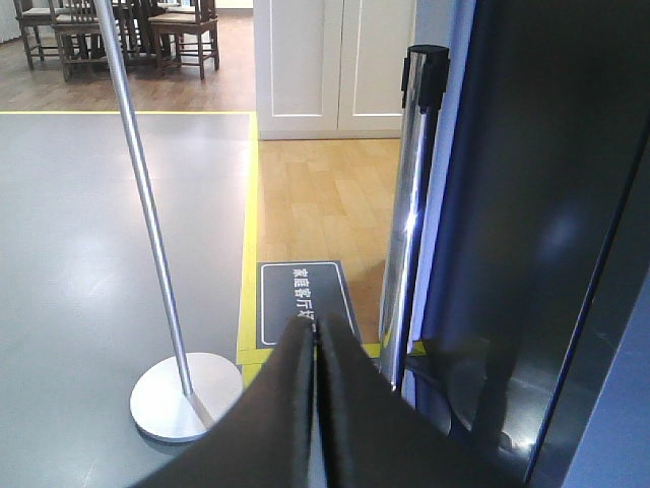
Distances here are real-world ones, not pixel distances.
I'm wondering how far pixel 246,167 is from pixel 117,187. As the crow flies, pixel 117,187 to pixel 246,167 is 0.63 m.
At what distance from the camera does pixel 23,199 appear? Pixel 23,199 has a depth from the camera of 2.22 m.
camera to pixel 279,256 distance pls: In this image, the depth of pixel 279,256 is roughly 1.87 m.
